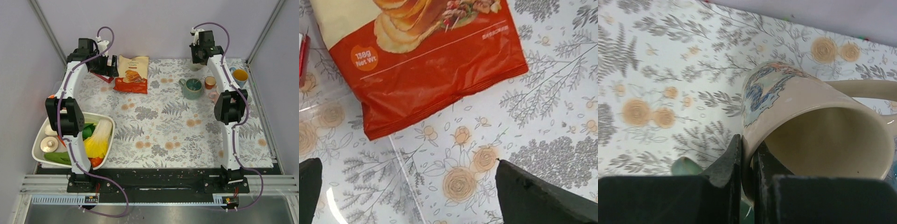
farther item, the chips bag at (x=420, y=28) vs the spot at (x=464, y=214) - The spot at (x=464, y=214)
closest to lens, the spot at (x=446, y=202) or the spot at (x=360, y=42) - The spot at (x=360, y=42)
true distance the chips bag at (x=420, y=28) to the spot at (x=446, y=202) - 189 millimeters
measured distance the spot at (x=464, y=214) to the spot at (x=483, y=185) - 39 millimeters
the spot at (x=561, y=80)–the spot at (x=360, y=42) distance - 235 millimeters
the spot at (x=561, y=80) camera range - 367 millimeters
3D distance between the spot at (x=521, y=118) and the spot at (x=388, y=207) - 181 millimeters
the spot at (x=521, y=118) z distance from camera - 355 millimeters
